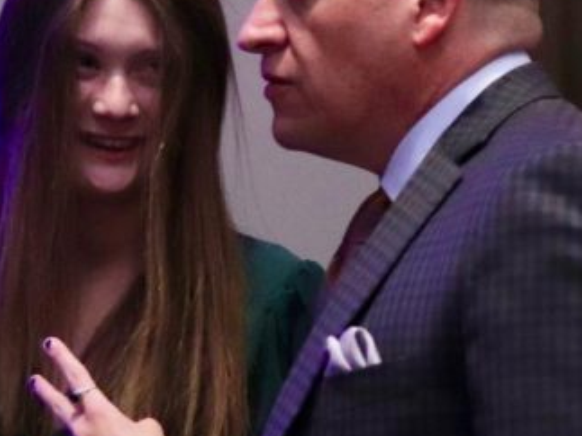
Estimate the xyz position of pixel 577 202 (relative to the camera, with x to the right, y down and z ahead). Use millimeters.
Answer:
(212, -11, 3133)

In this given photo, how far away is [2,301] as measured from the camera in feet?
14.9

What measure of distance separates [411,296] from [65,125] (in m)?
1.32

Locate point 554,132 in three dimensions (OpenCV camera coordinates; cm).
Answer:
(21, -7, 331)

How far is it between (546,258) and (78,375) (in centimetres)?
97

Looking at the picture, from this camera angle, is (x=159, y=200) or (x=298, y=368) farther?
(x=159, y=200)

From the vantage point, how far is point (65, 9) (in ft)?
15.0

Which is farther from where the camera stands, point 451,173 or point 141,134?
point 141,134

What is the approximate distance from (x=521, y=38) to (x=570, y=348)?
600 millimetres

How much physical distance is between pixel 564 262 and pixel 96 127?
1.53 m

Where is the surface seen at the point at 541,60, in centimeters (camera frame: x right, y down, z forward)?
(44, -28, 742)

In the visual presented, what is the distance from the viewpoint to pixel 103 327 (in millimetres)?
4635

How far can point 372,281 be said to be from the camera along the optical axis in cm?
339

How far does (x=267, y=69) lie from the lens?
3616 millimetres

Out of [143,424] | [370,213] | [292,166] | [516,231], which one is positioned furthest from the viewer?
[292,166]

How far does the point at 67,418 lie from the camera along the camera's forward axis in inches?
156

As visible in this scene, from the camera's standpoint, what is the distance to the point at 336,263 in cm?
504

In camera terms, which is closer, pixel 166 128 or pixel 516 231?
pixel 516 231

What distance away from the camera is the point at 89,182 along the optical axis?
4.58 m

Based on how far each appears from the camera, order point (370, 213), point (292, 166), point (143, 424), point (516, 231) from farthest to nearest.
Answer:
point (292, 166) > point (370, 213) > point (143, 424) > point (516, 231)

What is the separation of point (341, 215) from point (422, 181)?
3.57 m

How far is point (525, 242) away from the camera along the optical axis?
123 inches

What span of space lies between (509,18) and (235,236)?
115 cm
